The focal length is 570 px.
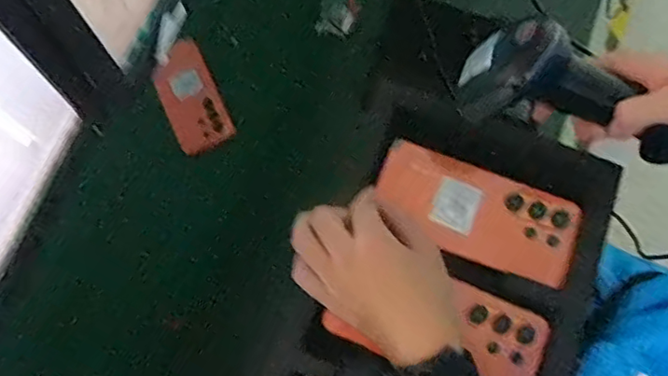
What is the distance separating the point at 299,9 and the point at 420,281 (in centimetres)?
57.5

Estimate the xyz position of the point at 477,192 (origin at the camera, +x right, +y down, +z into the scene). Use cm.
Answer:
(12.2, 0.4, 48.3)

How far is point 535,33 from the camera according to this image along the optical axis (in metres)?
0.394

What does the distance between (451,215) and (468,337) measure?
0.100 meters

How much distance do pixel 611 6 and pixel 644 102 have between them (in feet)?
2.097

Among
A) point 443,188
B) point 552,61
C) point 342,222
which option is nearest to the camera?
point 552,61

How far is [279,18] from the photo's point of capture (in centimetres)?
87.9

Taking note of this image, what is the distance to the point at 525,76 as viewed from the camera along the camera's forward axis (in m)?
0.390

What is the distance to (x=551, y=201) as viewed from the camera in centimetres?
47.7

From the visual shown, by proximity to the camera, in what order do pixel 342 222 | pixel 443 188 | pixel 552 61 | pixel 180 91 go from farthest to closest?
pixel 180 91, pixel 443 188, pixel 342 222, pixel 552 61

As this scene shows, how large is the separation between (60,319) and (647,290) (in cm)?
46.3

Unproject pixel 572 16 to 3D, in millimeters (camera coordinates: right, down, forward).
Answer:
(386, -278, 907)

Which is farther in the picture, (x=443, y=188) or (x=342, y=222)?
(x=443, y=188)

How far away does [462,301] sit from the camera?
0.458m

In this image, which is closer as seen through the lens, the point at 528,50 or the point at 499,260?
the point at 528,50

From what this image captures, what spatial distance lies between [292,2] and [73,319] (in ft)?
1.853

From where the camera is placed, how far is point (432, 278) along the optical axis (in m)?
0.422

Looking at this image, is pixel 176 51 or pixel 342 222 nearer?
pixel 342 222

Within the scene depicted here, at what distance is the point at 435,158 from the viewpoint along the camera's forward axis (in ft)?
1.601

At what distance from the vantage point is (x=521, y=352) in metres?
0.448

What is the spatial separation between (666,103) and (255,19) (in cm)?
64.7

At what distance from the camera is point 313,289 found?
431 mm

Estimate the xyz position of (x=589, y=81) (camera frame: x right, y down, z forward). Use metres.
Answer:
(0.181, -0.076, 0.399)
